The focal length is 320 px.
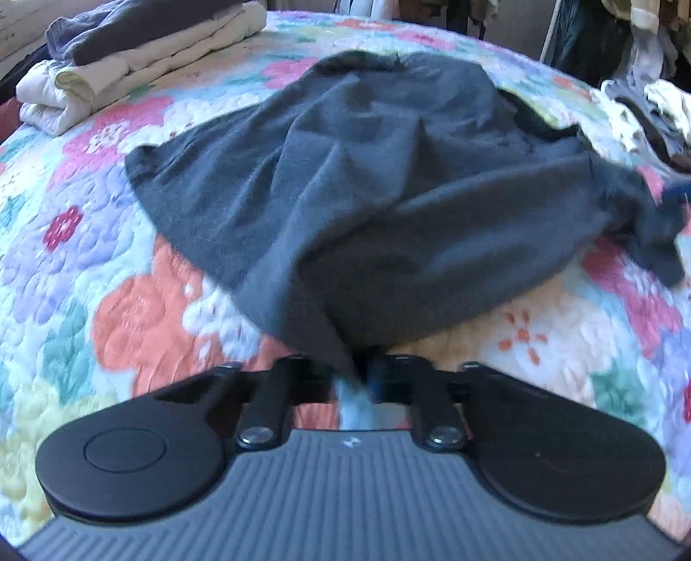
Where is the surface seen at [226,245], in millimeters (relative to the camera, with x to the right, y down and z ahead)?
(-71, -13, 178)

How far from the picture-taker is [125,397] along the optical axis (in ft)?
0.436

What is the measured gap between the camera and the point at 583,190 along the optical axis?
0.706ft

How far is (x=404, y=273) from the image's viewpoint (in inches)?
6.44

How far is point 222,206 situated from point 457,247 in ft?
0.478

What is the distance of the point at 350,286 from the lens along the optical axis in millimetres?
155

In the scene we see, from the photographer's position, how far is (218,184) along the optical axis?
19.9 cm

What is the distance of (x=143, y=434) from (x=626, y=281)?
13.18 inches

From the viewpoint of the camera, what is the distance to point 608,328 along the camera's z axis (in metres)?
0.181

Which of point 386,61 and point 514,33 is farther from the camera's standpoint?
point 514,33

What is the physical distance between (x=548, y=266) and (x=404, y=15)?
123.3 cm

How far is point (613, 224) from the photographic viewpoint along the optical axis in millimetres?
210

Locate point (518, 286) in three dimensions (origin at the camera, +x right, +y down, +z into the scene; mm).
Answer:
(105, 12, 181)

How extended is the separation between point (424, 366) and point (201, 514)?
77 mm

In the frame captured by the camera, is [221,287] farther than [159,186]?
No

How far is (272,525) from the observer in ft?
0.123

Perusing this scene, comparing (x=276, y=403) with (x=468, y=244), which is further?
(x=468, y=244)

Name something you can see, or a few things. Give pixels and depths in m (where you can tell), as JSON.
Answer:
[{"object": "dark grey garment", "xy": [367, 194]}, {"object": "floral quilt", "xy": [130, 311], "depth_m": 0.164}]
